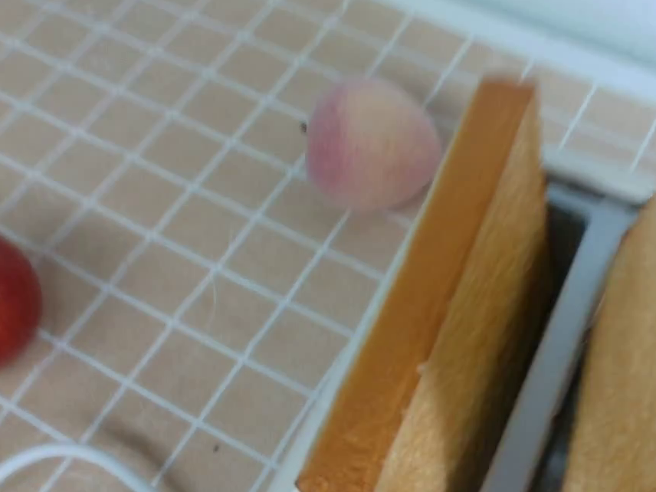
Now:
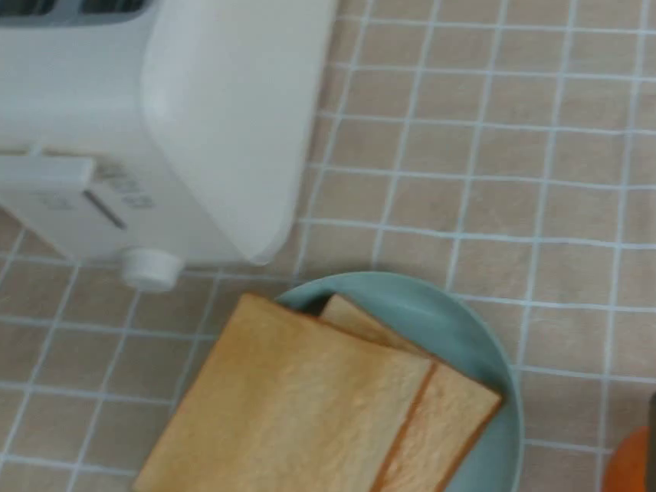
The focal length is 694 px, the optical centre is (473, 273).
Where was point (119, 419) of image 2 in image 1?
out of view
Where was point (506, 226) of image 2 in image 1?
out of view
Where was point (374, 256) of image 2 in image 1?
out of view
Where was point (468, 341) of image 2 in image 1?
out of view
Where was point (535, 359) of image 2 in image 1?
out of view
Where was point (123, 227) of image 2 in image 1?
out of view
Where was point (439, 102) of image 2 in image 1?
out of view
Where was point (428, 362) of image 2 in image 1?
out of view
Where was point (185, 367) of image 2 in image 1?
out of view
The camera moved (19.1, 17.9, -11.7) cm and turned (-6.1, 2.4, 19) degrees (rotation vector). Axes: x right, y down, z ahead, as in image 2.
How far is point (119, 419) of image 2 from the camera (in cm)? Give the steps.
Match in image 1: out of view, so can't triangulate
Estimated depth ≈ 41.1 cm
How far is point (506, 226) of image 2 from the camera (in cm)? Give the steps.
Match in image 1: out of view, so can't triangulate
Estimated depth ≈ 42.9 cm
